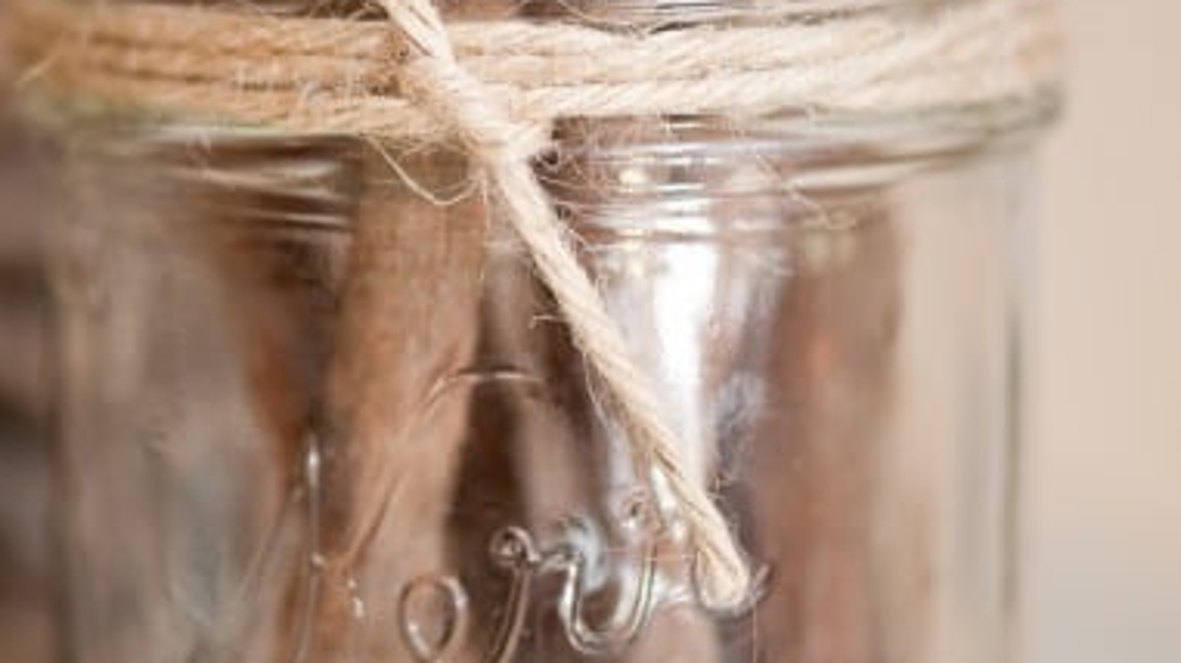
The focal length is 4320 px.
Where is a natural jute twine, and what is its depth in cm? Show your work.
Pixel: (516, 88)
Opposite edges: (13, 4), (1036, 97)
Size in pixels = √((1036 − 13)² + (97 − 4)²) = 1027 px
True size ≈ 8.4 cm
Depth = focal length × true size ÷ size in pixels = 4320 × 8.4 ÷ 1027 = 35.3 cm
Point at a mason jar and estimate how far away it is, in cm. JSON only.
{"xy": [503, 599], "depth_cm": 36.0}
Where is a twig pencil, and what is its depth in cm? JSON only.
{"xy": [816, 587], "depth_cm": 36.8}
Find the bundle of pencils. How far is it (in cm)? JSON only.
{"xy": [739, 422], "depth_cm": 36.3}
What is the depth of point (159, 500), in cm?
38.8
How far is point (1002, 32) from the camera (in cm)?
37.2
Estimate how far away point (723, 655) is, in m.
0.36
